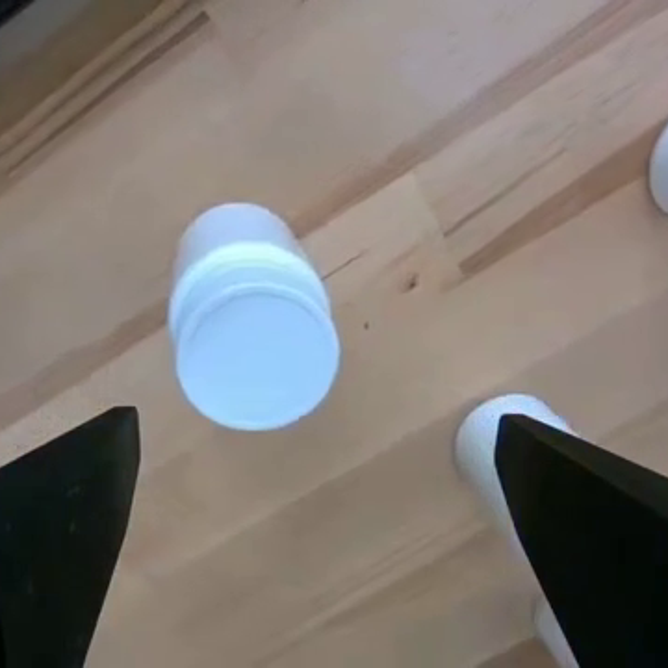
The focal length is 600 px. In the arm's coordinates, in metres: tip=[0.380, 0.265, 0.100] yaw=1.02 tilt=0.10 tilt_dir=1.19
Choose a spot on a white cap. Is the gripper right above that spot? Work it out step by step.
White cap: pixel (255, 336)
Where the gripper would land: (310, 393)
Gap right in the image ≈ -0.012 m
Gap up in the image ≈ 0.014 m
Image right, in the arm's axes = (cos(yaw), sin(yaw)) = (cos(1.02), sin(1.02)) = (0.523, 0.852)
Image up, in the arm's axes = (-sin(yaw), cos(yaw)) = (-0.852, 0.523)
Move = gap right × image right + gap up × image up = -0.012 × (0.523, 0.852) + 0.014 × (-0.852, 0.523) = (-0.018, -0.003) m
Goal = tip + move = (0.380, 0.265) + (-0.018, -0.003) = (0.362, 0.262) m
Length of the move = √((-0.018)² + (-0.003)²) = 0.018 m
Lined up (within 0.02 m)? 0.018 < 0.02, so yes
